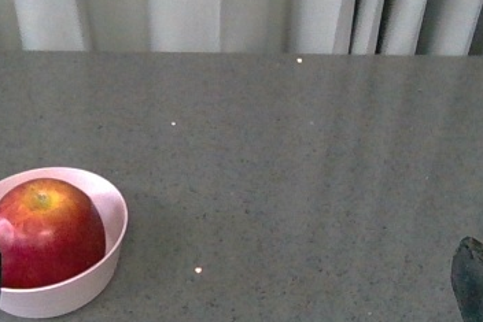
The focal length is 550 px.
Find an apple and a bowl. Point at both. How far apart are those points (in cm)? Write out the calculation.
Apple: pixel (45, 226), depth ≈ 35.1 cm
Bowl: pixel (58, 299), depth ≈ 35.6 cm
Offset across the image ≈ 4.9 cm
Depth offset = 35.6 - 35.1 = 0.5 cm
Total distance = sqrt(offset across the image^2 + depth offset^2) = sqrt(4.9^2 + 0.5^2) = 4.9 cm
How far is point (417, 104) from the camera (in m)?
0.611
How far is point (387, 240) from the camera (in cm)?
43.2
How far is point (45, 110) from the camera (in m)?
0.605
